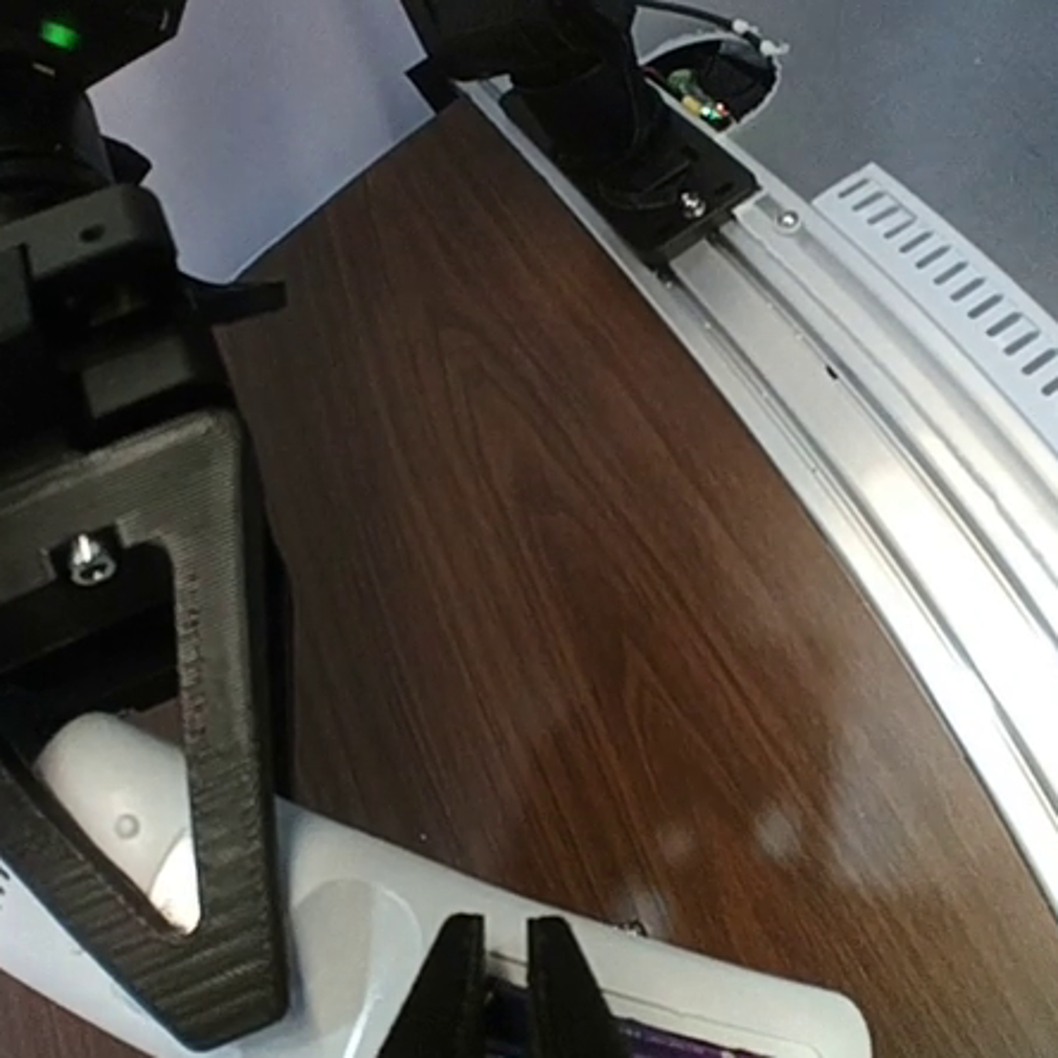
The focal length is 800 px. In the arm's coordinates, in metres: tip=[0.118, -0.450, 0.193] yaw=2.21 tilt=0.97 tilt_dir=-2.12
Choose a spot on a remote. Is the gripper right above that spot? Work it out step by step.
Remote: at (341, 968)
Where the gripper would land: (525, 946)
Error right in the picture ~ -0.017 m
Error up in the picture ~ -0.003 m
Picture right, in the arm's axes = (cos(yaw), sin(yaw)) = (cos(2.21), sin(2.21)) = (-0.597, 0.803)
Picture up, in the arm's axes = (-sin(yaw), cos(yaw)) = (-0.803, -0.597)
Move = error right * picture right + error up * picture up = -0.017 * (-0.597, 0.803) + (-0.003) * (-0.803, -0.597) = (0.013, -0.012) m
Goal = tip + move = (0.118, -0.450) + (0.013, -0.012) = (0.131, -0.462) m
Distance to move = sqrt(0.013**2 + (-0.012)**2) = 0.018 m
Lined up (within 0.02 m)? 0.018 < 0.02, so yes
